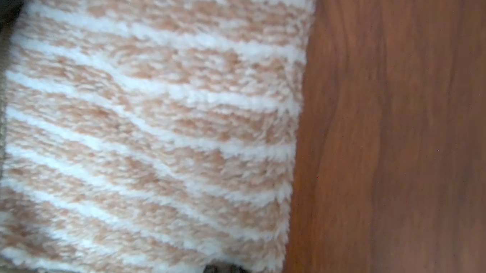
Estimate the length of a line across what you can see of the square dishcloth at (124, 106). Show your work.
True span ~ 11.0 cm
Endpoints: (5, 92), (297, 127)
Span in pixels = sqrt((297 - 5)**2 + (127 - 92)**2) = 294 px
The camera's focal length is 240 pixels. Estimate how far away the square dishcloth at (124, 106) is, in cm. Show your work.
Distance from the camera = focal length * true span / span in pixels = 240 * 11.0 / 294 = 9.0 cm
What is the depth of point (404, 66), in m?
0.08
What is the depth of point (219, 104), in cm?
8.2
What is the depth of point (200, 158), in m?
0.09
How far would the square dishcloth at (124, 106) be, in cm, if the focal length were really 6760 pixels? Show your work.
Distance from the camera = focal length * true span / span in pixels = 6760 * 11.0 / 294 = 252.9 cm
